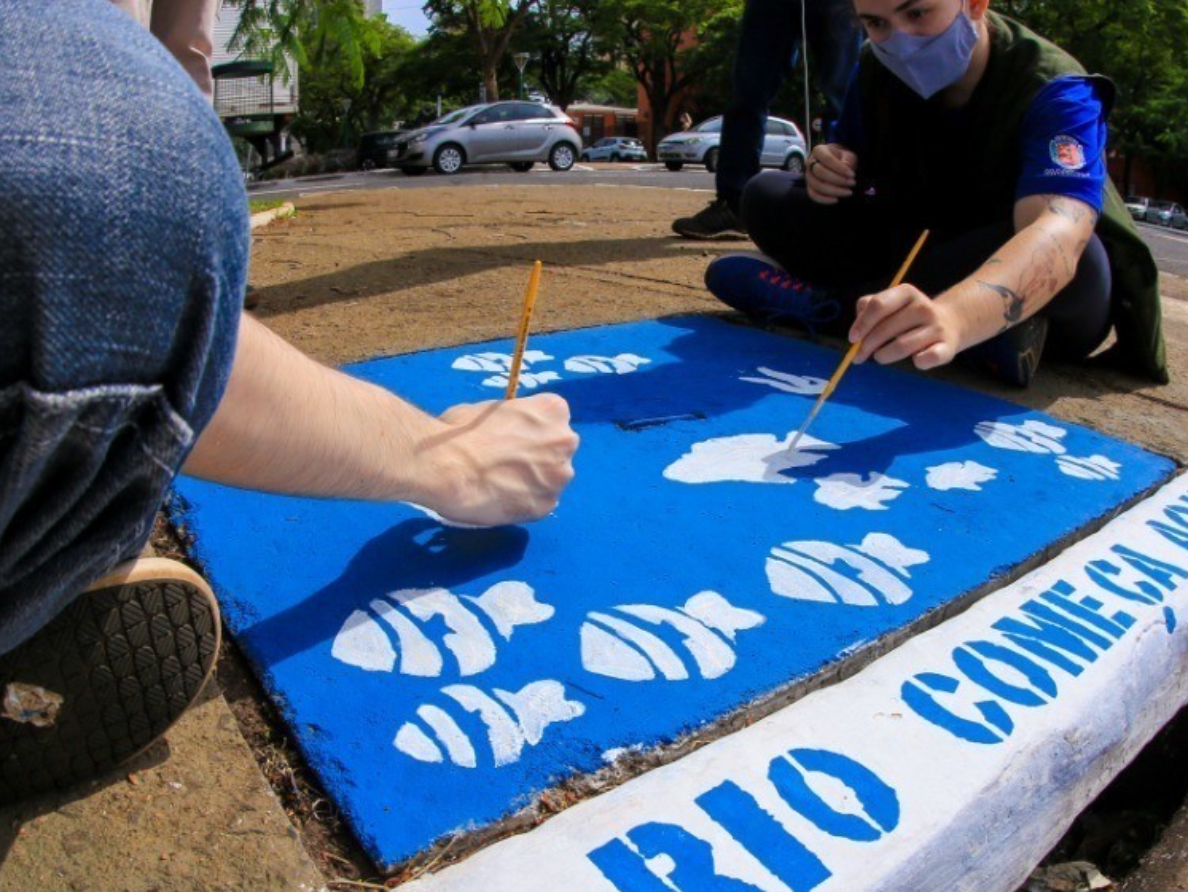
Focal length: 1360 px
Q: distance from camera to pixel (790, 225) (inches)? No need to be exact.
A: approx. 70 inches
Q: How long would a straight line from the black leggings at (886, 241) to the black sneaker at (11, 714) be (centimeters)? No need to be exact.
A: approx. 122 centimeters
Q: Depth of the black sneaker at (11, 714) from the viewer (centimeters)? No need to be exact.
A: approx. 77 centimeters
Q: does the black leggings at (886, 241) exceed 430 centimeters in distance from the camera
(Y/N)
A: N
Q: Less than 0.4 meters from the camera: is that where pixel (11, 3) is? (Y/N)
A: N
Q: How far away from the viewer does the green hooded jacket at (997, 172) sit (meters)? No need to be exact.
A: approx. 1.58 meters
